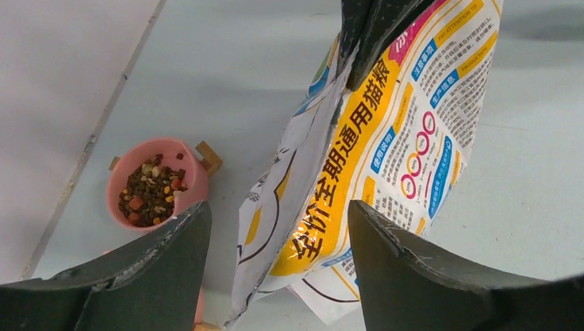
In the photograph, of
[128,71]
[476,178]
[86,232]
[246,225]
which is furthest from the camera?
[128,71]

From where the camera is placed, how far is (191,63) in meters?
0.580

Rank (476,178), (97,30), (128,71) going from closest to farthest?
(476,178) → (97,30) → (128,71)

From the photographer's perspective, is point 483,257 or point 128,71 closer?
point 483,257

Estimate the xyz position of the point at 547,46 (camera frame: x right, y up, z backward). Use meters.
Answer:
(0.341, 0.159, -0.462)

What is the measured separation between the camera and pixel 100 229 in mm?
479

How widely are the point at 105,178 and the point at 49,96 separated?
0.142m

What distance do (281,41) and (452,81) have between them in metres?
0.348

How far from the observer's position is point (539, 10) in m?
0.487

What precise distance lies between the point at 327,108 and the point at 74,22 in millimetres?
529

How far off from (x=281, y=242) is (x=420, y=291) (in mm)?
91

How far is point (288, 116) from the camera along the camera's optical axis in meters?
0.493

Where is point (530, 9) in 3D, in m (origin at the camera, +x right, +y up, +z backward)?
(0.338, 0.222, -0.491)

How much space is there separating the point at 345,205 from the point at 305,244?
0.038m

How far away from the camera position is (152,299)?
82 millimetres

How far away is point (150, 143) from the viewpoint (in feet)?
1.503

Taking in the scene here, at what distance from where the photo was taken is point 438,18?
0.247 meters

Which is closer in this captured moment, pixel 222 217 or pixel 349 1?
pixel 349 1

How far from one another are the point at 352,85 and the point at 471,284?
141mm

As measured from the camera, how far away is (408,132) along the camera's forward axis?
249mm

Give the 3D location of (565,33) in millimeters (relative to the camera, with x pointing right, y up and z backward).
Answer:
(366, 176, -464)

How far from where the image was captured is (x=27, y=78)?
0.454 m

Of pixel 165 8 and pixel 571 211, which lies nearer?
pixel 571 211
